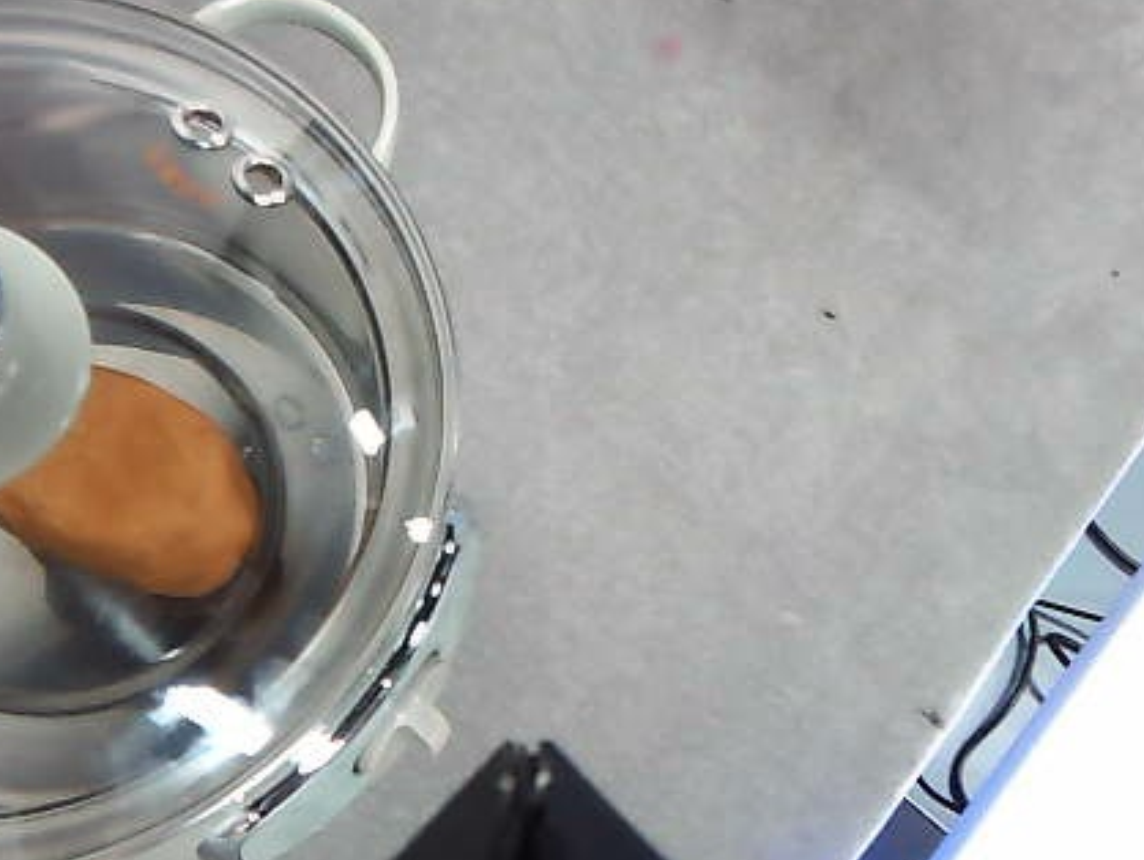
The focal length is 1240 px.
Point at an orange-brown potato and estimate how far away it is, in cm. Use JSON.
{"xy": [138, 491], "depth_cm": 34.7}
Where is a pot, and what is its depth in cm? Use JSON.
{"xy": [348, 762], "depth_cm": 33.4}
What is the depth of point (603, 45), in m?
0.529
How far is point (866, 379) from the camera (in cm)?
50.0
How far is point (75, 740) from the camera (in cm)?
38.1
